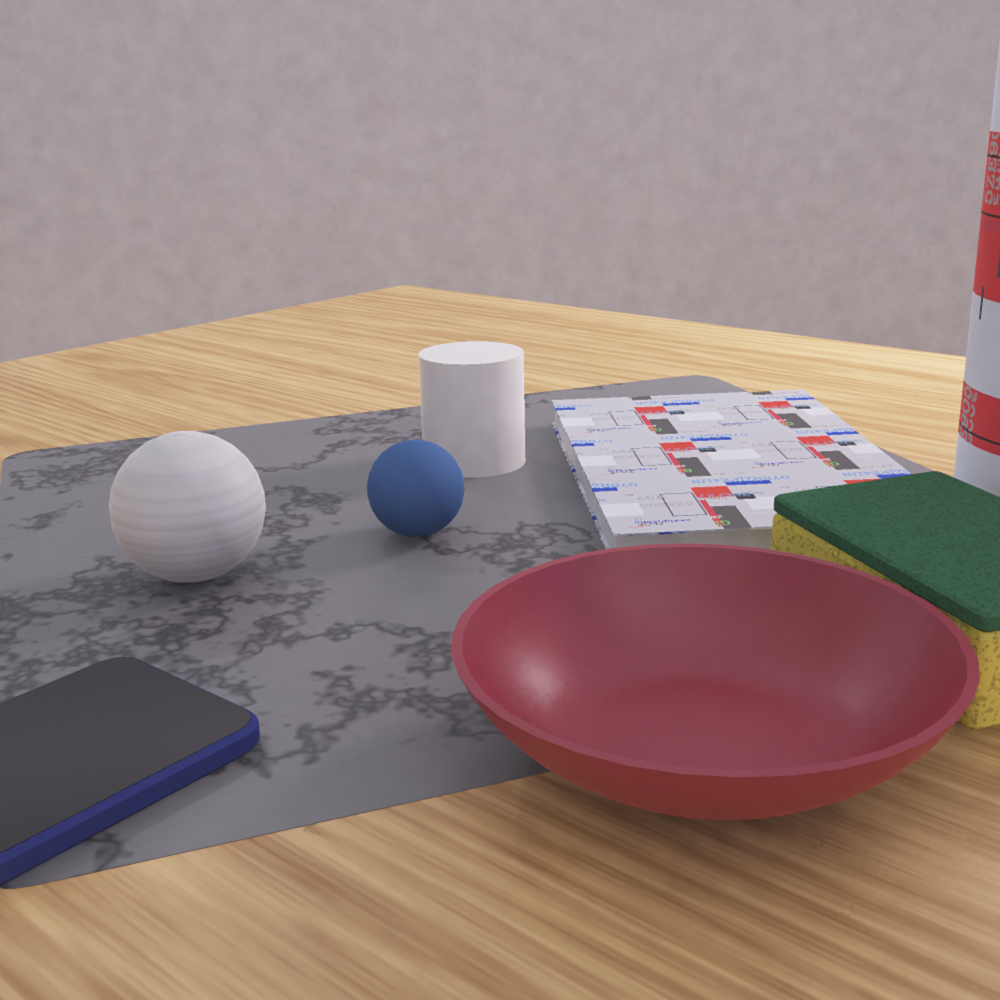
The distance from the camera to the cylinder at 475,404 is 55.7 cm.
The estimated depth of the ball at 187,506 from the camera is 42.5 cm.
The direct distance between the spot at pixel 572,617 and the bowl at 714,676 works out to 4.7 cm.
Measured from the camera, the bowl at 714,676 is 36.8 cm away.
